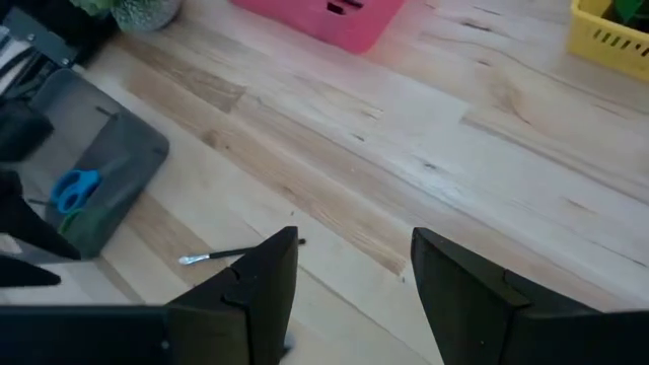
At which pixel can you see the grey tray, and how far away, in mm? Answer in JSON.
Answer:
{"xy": [106, 183], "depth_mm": 402}

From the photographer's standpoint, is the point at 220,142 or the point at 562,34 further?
the point at 220,142

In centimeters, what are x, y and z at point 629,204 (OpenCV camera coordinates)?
(24.2, 1.5, 26.1)

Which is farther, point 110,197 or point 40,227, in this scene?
point 110,197

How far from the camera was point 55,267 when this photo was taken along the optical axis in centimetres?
40.7

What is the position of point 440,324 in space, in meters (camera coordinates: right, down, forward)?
(0.030, 0.036, 0.086)

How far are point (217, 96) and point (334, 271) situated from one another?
25.7 cm

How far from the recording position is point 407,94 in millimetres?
340

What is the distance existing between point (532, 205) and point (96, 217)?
46.6cm

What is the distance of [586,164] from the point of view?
27.7cm

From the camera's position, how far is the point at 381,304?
29.2 cm

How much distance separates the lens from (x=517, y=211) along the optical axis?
11.10 inches

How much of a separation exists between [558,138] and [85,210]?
0.510 meters

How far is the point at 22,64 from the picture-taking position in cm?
53.4

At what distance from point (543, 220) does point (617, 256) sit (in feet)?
0.179

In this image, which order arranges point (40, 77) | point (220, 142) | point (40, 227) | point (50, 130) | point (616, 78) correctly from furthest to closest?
point (40, 77)
point (220, 142)
point (616, 78)
point (40, 227)
point (50, 130)

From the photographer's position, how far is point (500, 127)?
1.001 feet

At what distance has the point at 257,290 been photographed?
0.065 metres

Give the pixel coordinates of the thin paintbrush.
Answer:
[235, 252]
